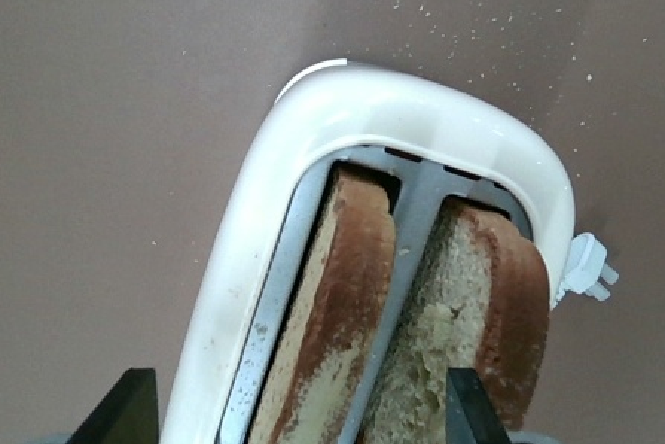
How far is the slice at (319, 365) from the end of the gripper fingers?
0.025 m.

